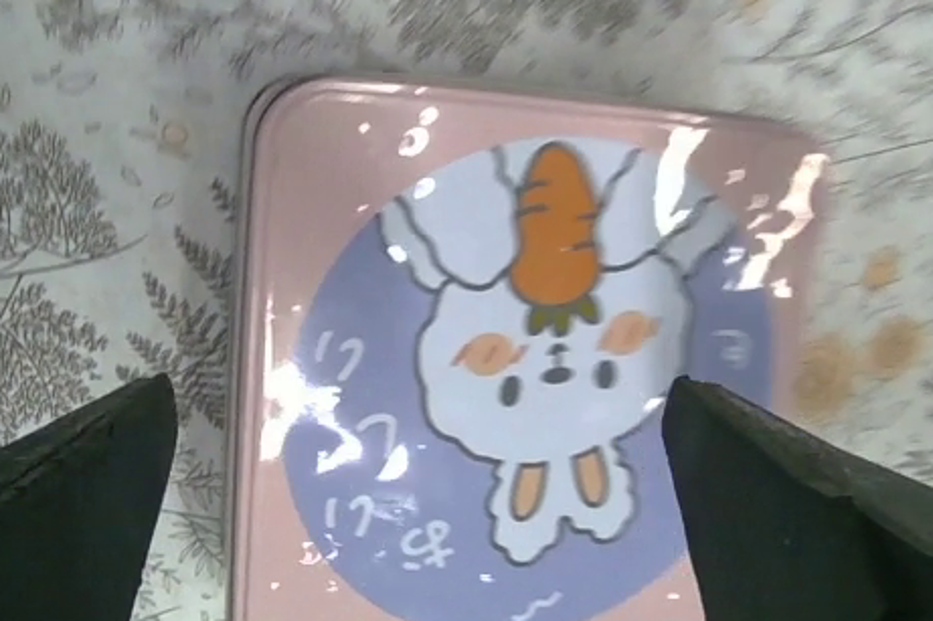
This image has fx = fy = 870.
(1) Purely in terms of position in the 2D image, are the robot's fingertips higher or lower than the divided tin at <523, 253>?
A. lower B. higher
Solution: A.
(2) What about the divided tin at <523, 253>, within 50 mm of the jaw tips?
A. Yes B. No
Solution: B.
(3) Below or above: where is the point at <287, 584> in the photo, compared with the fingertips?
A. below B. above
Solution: A.
